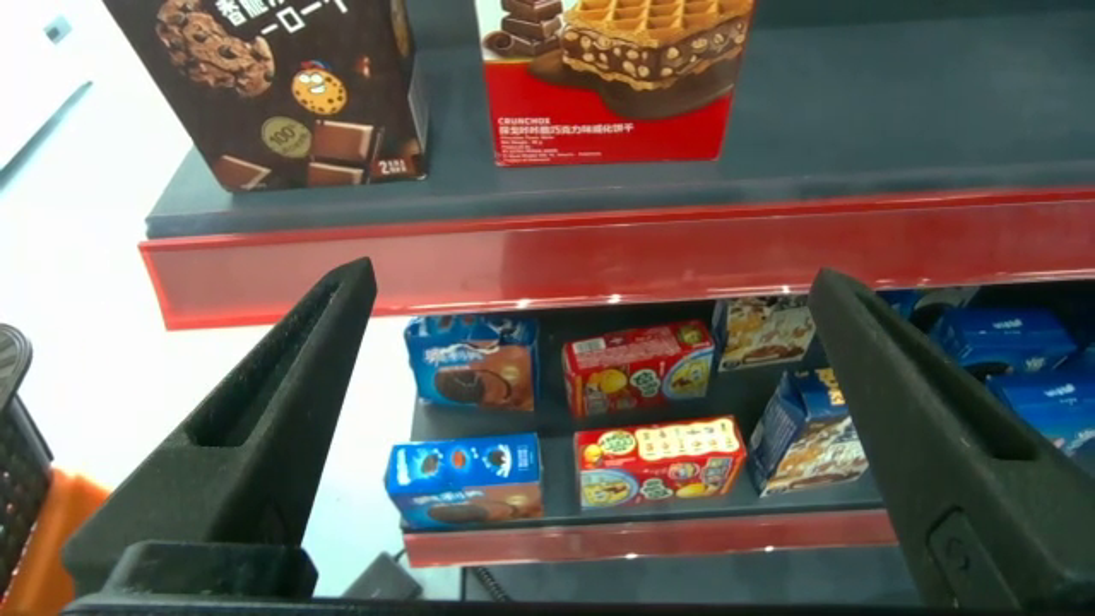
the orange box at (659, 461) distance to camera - 47.4cm
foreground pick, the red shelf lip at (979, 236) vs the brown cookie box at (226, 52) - The brown cookie box
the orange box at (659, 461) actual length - 14.1cm
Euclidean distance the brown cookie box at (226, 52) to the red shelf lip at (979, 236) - 29.4cm
